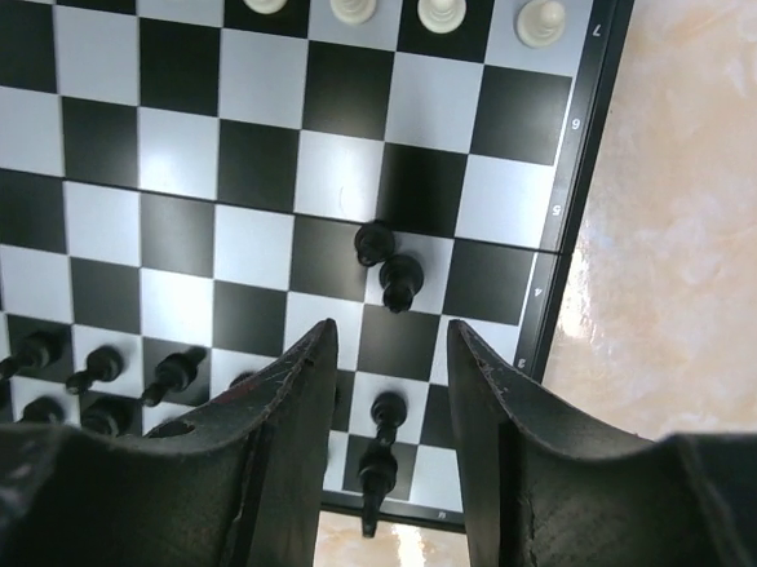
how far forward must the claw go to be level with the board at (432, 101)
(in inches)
3.2
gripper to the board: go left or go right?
right
